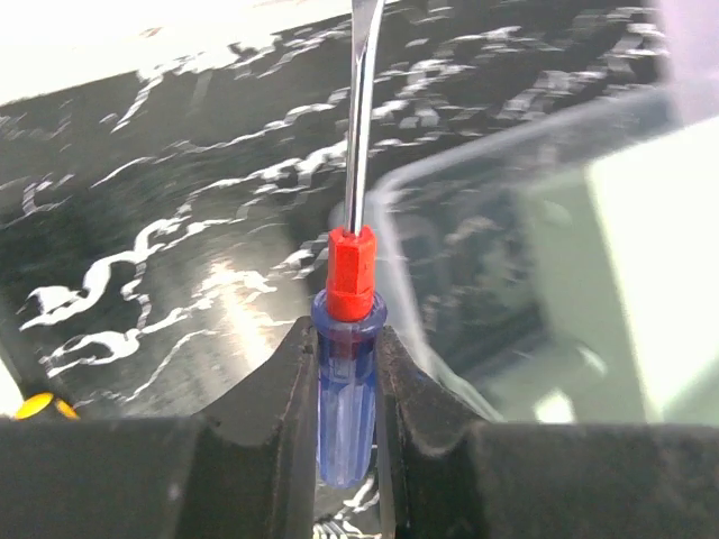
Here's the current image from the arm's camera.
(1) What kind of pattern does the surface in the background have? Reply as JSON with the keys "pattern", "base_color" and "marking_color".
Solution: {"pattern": "marble-like veins", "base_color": "black or dark grey", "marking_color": "white"}
(2) Can you tell how far pixel (x=65, y=37) is from the camera?
Solution: 29.4 cm
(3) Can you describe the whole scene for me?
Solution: A dark gripper is holding a screwdriver with a see-through blue handle, a red collar and a silver shaft that points toward the top of the picture. Behind it is a dark, shiny surface with white veins, and a clear container with something pale green in or behind it is on the right. A small yellow-orange item peeks in at the lower left, next to the gripper.
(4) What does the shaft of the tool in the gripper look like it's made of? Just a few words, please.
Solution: Shiny, silvery metal.
